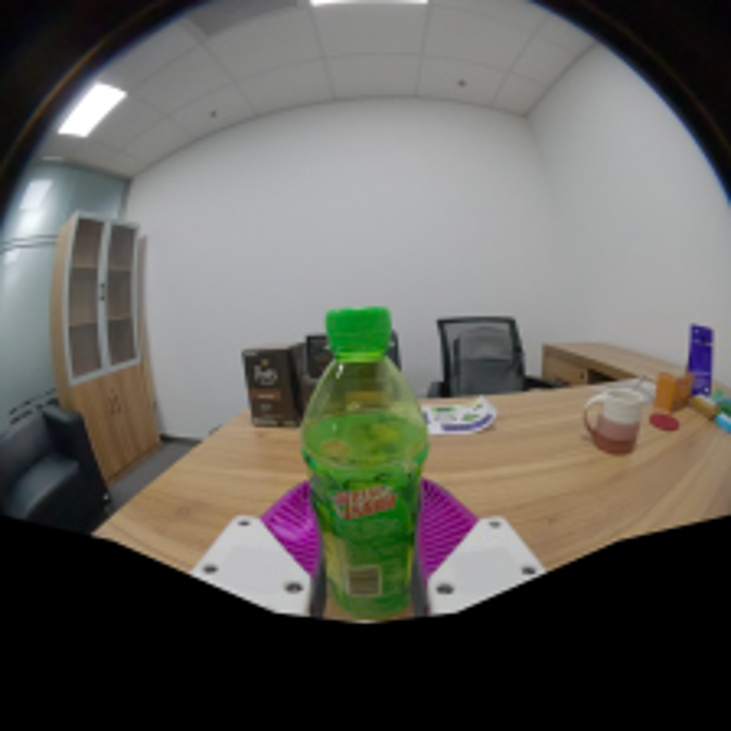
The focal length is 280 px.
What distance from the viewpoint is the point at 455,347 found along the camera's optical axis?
3.927 feet

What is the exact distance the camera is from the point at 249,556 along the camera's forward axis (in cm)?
6.8

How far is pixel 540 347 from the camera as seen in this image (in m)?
1.639

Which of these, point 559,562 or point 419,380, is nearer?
point 559,562

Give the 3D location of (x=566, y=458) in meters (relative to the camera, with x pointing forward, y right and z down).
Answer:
(0.302, 0.272, 0.129)

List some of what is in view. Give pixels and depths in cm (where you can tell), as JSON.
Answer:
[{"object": "wooden cabinet", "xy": [106, 350]}, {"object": "green plastic bottle", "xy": [363, 458], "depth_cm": 9.2}, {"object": "wooden table", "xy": [556, 484], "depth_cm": 25.5}, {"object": "white plate", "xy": [461, 416], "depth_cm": 49.5}, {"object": "pinkish cup", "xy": [615, 416]}]

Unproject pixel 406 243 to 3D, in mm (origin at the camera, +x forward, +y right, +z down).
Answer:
(1588, 232, -721)

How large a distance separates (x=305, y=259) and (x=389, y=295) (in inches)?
22.22

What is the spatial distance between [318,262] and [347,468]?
1.700 m

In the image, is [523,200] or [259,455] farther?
[523,200]

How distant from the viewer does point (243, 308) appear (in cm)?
170.7

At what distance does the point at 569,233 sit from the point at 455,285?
37.34 inches

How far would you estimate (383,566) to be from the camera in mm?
104

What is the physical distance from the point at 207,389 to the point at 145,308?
2.959ft

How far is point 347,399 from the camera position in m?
0.097

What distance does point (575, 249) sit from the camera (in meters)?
1.356

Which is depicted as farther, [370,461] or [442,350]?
[442,350]

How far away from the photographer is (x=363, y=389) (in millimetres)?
98
